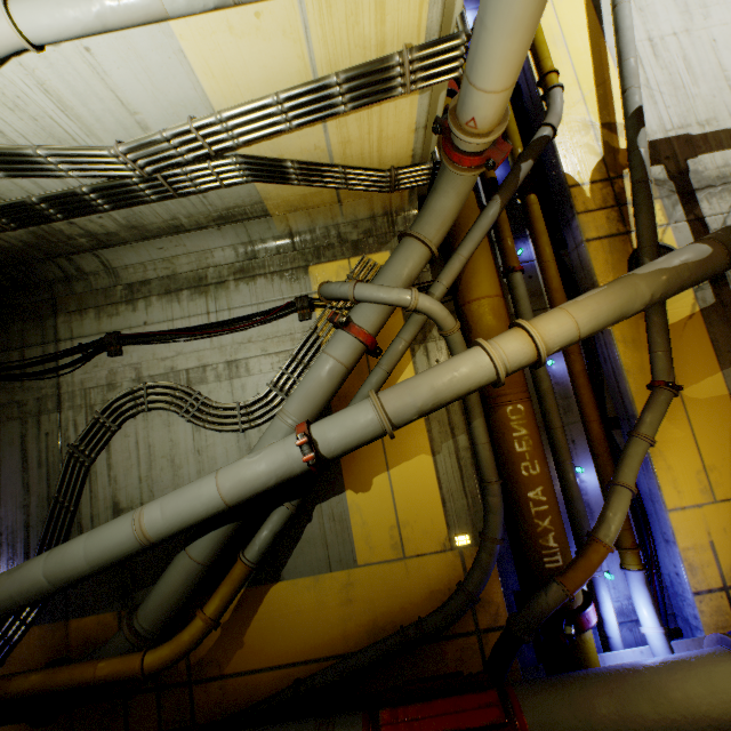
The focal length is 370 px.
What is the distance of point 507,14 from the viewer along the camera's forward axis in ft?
8.99

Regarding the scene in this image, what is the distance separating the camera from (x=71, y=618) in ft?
16.8

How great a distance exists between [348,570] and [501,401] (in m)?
3.16

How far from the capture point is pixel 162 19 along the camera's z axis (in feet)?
8.61

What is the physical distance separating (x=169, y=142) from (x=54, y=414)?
4.49m

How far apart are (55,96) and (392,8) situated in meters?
3.04

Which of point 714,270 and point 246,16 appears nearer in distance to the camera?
point 246,16

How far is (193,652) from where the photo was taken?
4.98m

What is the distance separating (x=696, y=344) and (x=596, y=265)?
179 centimetres

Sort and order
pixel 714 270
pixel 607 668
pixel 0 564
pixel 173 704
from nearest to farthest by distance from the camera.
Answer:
pixel 607 668 → pixel 714 270 → pixel 173 704 → pixel 0 564

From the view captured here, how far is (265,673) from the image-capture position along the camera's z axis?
193 inches

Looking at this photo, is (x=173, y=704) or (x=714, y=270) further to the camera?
(x=173, y=704)

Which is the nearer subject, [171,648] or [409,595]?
[171,648]

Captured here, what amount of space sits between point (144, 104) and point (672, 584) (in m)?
8.63

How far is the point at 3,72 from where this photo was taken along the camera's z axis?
2.99m

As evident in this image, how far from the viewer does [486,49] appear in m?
3.04

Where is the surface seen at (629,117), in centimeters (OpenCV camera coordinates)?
(395, -371, 546)

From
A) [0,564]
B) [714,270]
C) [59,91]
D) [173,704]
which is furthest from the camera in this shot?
[0,564]

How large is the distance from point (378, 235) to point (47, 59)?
4016 mm

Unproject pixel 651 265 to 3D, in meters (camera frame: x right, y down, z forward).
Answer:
(3.44, -1.20, 4.39)

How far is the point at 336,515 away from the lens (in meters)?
5.18

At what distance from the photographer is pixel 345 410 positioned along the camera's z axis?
14.1 feet

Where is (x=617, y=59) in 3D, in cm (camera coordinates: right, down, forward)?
(393, -477, 570)
